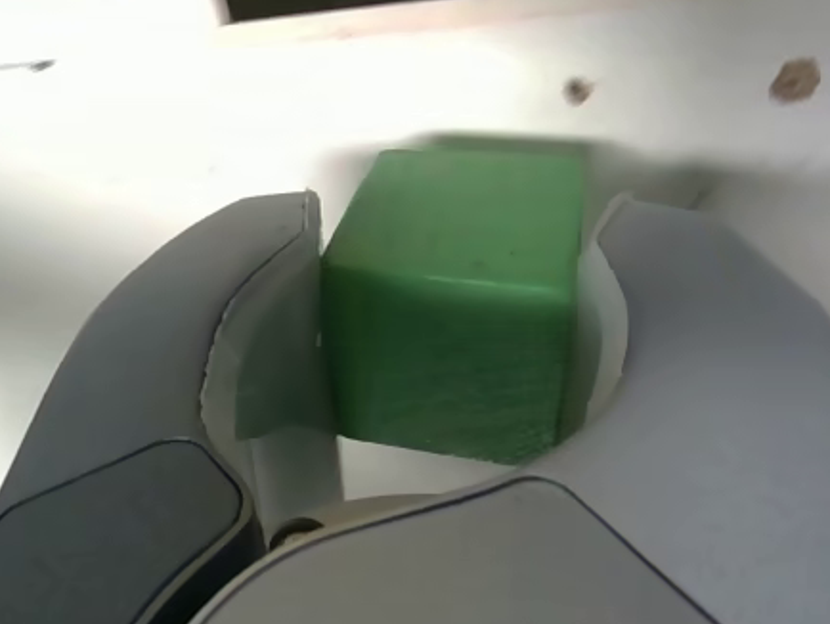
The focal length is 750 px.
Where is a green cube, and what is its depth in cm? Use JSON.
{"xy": [452, 251], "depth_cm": 11.7}
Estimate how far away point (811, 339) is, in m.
0.08
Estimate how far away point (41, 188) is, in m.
0.21
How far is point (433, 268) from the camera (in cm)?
11.4
